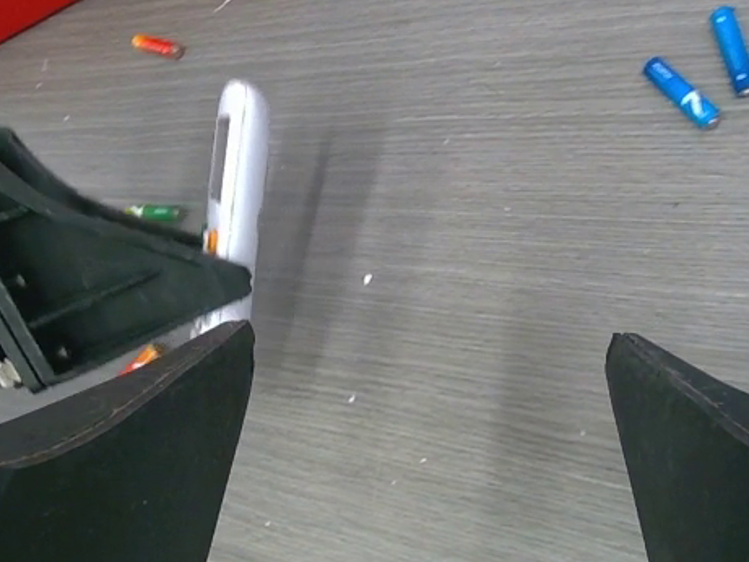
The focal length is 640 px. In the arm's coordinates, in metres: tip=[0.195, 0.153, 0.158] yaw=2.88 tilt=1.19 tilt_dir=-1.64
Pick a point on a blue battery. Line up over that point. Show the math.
Blue battery: pixel (727, 31)
Going straight down, the gripper lands at: (576, 392)
Error right in the picture ≈ 0.078 m
Error up in the picture ≈ 0.154 m
Picture right, in the arm's axes = (cos(yaw), sin(yaw)) = (cos(2.88), sin(2.88)) = (-0.966, 0.259)
Picture up, in the arm's axes = (-sin(yaw), cos(yaw)) = (-0.259, -0.966)
Move = error right × picture right + error up × picture up = 0.078 × (-0.966, 0.259) + 0.154 × (-0.259, -0.966) = (-0.115, -0.129) m
New position = tip + move = (0.195, 0.153) + (-0.115, -0.129) = (0.080, 0.024) m
Distance to move = √((-0.115)² + (-0.129)²) = 0.173 m
Lined up before moving (within 0.02 m)? 0.173 ≥ 0.02, so no
